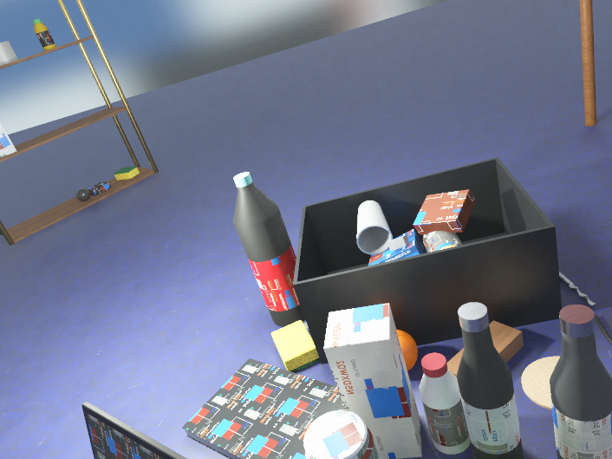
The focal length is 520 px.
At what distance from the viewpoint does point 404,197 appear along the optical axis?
1057 mm

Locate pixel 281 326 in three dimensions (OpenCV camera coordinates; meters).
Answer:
(-0.049, 0.194, 1.024)

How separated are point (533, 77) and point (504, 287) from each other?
1.441 m

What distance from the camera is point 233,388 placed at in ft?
2.859

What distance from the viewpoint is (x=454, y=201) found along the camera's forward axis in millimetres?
905

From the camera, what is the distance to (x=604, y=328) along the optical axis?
771 millimetres

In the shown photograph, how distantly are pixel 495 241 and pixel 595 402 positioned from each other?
29.7cm

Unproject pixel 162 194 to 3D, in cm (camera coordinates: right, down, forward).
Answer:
(-56.4, -13.6, 203.1)

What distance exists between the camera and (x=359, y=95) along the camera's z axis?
2.520m

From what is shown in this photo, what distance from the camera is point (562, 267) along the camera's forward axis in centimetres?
93.2

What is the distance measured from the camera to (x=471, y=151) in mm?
1517

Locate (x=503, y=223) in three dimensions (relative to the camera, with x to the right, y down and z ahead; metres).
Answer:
(0.410, -0.012, 1.073)

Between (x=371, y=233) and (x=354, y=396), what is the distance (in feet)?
1.417

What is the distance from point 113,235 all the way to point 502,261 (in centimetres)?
138.7

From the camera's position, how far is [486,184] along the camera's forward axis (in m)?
1.036

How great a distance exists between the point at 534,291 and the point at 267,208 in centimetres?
46.2

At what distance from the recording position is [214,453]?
78.4 centimetres

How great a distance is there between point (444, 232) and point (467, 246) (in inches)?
5.16
